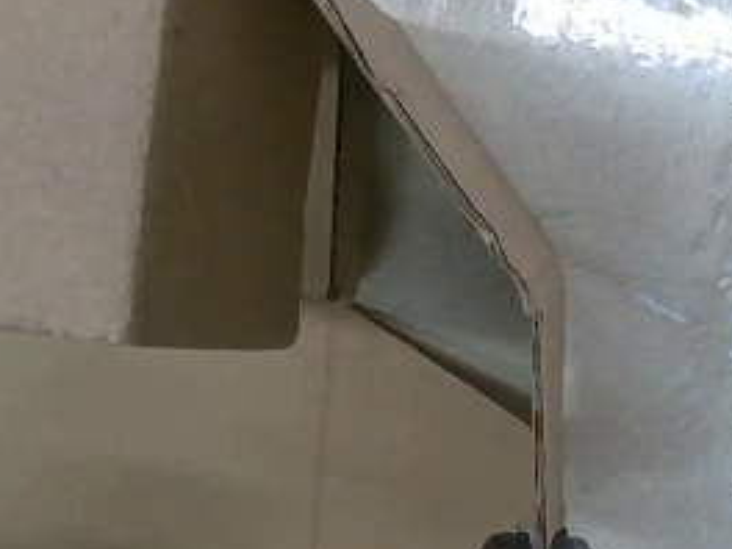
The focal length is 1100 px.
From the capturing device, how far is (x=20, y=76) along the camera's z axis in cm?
11.7

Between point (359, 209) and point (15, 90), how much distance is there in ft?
0.322

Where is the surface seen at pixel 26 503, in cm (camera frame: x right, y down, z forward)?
(-6.8, 4.7, 22.9)

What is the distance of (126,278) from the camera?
0.115m

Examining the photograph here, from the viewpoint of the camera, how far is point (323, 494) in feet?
0.708

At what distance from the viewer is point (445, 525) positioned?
0.690ft

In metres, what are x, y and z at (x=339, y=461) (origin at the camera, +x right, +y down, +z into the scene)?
(-0.005, 0.037, 0.214)

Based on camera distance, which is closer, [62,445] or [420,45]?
[420,45]

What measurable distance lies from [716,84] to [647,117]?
13mm

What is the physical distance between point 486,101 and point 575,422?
2.43 inches

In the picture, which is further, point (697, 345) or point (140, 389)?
point (140, 389)

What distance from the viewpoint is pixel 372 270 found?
8.28 inches

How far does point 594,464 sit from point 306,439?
56 millimetres

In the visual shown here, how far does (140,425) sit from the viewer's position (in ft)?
0.730

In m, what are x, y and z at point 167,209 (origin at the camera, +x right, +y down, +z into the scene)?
(-0.020, -0.006, 0.120)

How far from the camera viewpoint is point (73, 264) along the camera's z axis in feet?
0.378

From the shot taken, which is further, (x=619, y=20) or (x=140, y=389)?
(x=140, y=389)

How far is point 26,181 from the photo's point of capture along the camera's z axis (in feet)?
0.382

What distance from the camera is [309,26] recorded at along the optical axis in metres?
0.160

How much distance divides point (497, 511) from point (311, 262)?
59mm

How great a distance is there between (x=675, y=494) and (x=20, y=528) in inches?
5.19
